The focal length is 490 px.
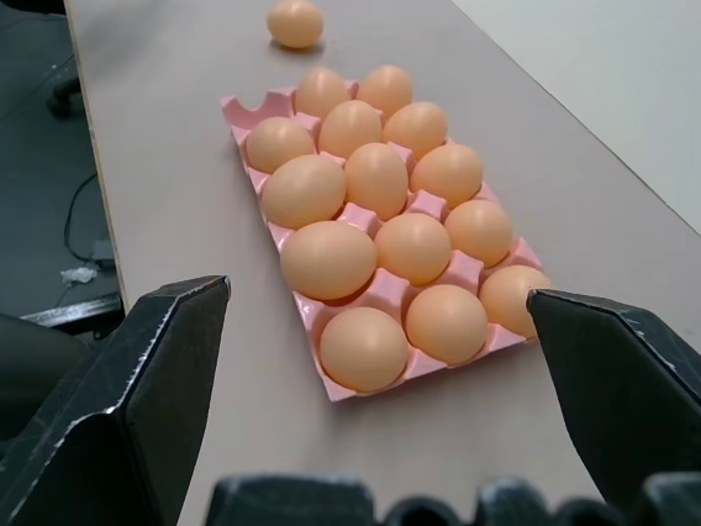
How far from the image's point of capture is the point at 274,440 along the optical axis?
0.224m

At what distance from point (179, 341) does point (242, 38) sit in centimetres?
44.3

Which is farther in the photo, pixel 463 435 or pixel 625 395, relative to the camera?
pixel 463 435

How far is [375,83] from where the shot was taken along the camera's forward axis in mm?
352

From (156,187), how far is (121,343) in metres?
0.277

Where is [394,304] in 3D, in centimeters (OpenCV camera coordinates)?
(2.2, 2.1, 24.5)

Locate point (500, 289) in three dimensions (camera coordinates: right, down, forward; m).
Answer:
(0.077, 0.014, 0.253)

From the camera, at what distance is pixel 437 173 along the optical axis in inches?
11.65

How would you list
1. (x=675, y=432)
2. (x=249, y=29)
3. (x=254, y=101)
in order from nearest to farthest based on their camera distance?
(x=675, y=432) < (x=254, y=101) < (x=249, y=29)

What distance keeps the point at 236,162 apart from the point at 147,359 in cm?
29.8

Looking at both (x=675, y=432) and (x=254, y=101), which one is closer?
(x=675, y=432)

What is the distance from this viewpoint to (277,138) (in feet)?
0.949

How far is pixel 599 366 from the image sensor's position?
7.8 cm

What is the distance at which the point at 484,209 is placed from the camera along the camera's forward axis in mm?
277

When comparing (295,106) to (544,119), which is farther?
(544,119)

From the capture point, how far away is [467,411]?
0.244 metres

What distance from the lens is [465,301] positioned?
23.8 cm

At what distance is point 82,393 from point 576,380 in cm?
7.7

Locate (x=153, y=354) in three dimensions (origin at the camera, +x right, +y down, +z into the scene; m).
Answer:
(-0.026, 0.012, 0.064)

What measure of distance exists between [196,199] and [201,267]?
5.6 centimetres

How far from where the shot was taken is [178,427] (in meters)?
0.070

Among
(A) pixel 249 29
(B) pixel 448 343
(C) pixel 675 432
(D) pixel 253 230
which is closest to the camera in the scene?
(C) pixel 675 432

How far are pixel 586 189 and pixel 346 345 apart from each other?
25.3 centimetres
